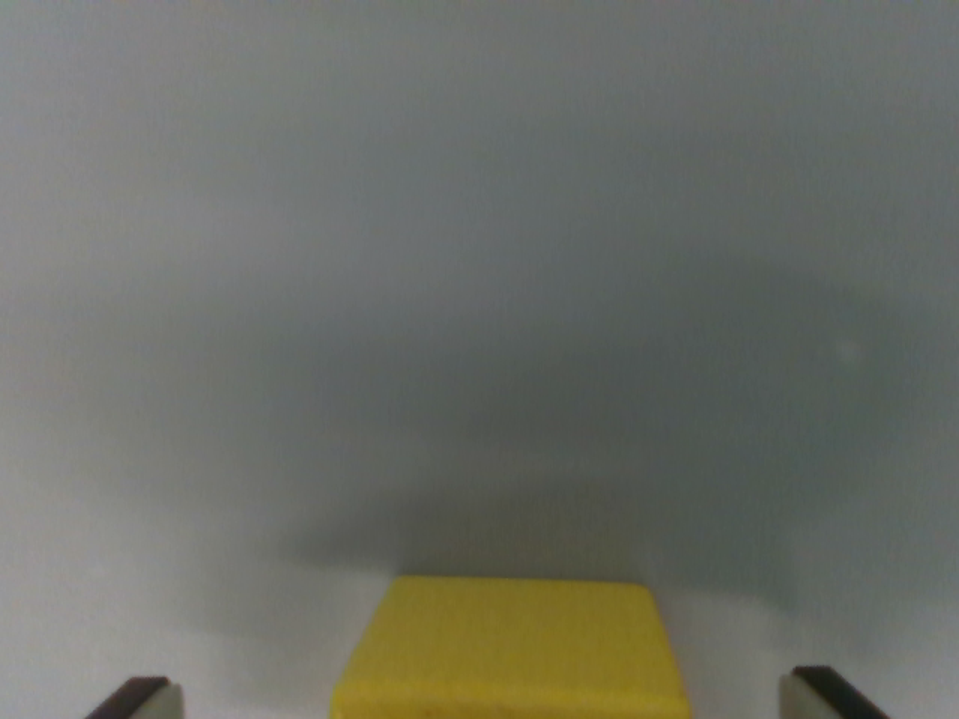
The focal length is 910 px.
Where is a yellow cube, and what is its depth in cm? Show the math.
Position in the image: (451, 647)
Endpoints: (357, 647), (669, 647)
Span in the image = 669 - 357 = 312 px
Actual span ≈ 4.2 cm
Depth = focal length * actual span / span in the image = 910 * 4.2 / 312 = 12.2 cm
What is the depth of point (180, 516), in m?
0.16
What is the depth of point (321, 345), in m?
0.15
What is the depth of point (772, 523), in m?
0.15
